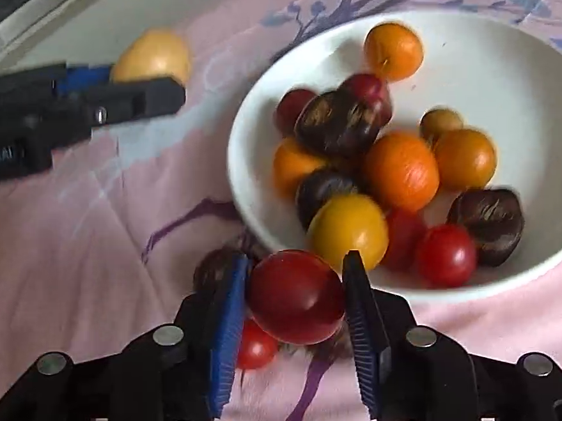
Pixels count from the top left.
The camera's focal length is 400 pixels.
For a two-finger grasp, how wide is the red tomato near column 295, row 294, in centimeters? 3.2 cm.
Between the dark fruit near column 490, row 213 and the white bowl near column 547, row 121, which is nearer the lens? The dark fruit.
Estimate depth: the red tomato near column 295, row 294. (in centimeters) 11.1 cm.
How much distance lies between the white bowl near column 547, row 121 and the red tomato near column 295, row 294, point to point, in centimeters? 22.5 cm.
